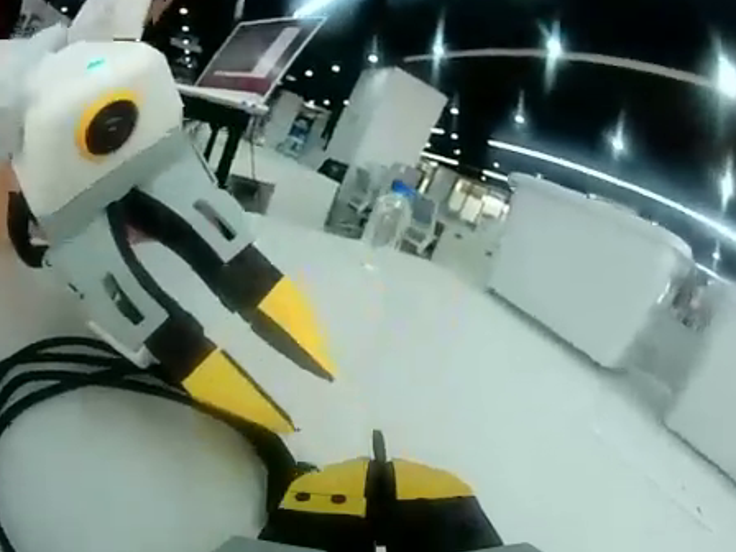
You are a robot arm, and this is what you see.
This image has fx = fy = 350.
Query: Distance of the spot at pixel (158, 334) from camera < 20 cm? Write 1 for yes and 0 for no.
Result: 1
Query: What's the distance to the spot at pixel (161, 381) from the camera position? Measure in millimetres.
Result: The depth is 147 mm.
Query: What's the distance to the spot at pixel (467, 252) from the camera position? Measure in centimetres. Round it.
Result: The camera is 292 cm from the spot at pixel (467, 252).
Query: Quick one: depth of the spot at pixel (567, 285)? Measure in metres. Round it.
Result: 0.58 m from the camera.
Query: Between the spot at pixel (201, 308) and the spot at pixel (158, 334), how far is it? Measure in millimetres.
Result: About 126 mm.
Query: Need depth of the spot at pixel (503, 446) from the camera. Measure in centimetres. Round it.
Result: I'd say 21 cm.
